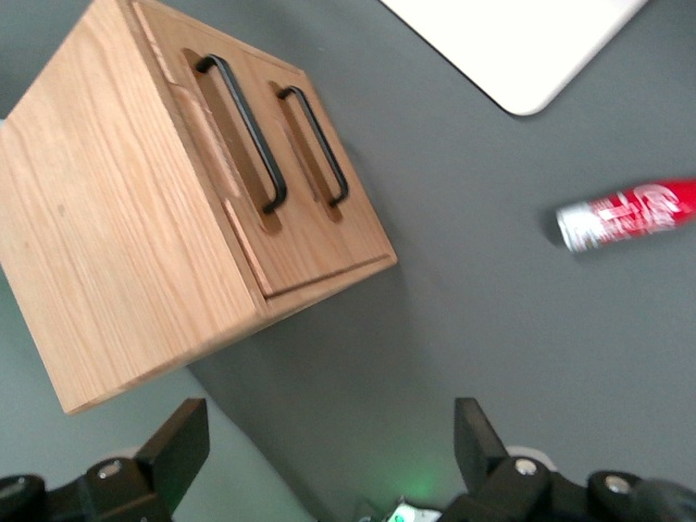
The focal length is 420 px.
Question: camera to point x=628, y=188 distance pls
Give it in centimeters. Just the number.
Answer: 51.3

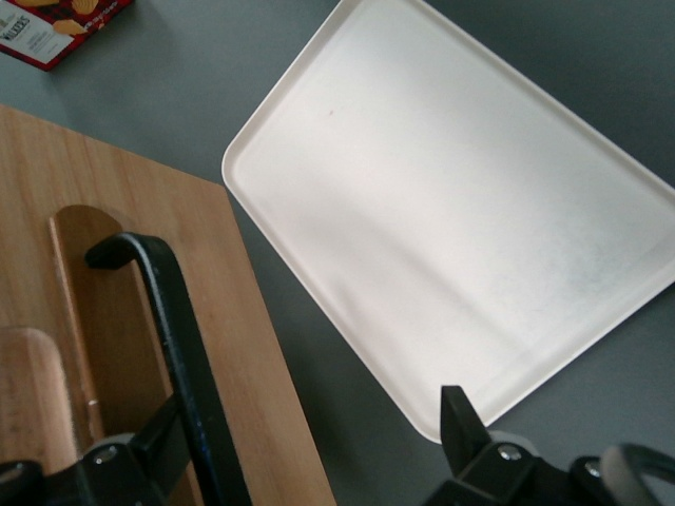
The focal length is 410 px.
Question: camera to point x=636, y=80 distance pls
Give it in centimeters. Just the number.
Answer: 30.7

